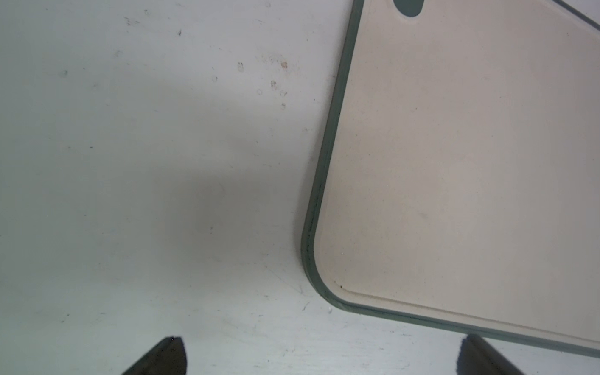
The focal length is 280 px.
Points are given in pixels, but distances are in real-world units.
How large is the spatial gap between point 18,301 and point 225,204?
0.327 ft

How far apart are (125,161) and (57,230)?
4.3 centimetres

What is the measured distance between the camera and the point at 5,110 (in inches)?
5.94

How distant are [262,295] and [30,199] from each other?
0.121m

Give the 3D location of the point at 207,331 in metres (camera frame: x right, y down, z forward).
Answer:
(-0.049, 0.073, 0.159)

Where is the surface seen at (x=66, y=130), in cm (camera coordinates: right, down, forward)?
(-11.7, -2.7, 15.5)

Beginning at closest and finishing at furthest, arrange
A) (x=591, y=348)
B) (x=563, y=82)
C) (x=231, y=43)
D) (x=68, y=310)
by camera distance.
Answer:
(x=68, y=310), (x=231, y=43), (x=591, y=348), (x=563, y=82)

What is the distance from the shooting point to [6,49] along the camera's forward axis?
154 mm

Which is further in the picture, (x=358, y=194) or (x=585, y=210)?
(x=585, y=210)

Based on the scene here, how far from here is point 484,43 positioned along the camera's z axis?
0.712 feet

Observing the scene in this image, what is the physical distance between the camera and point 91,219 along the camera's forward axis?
0.154 metres

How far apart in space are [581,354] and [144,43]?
37.5cm

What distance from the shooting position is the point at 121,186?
0.158 m

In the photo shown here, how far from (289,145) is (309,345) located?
0.373 ft

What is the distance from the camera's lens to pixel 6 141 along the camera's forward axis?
0.150 meters

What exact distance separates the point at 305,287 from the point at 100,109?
0.474 ft

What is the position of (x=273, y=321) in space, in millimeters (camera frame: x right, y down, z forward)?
(-14, 72, 166)

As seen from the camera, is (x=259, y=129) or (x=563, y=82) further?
(x=563, y=82)

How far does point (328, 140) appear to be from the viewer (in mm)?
181

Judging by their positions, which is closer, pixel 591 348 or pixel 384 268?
pixel 384 268

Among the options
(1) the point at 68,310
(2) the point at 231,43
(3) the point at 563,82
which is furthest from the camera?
(3) the point at 563,82

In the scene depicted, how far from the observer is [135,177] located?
0.523 feet

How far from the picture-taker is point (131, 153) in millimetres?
160
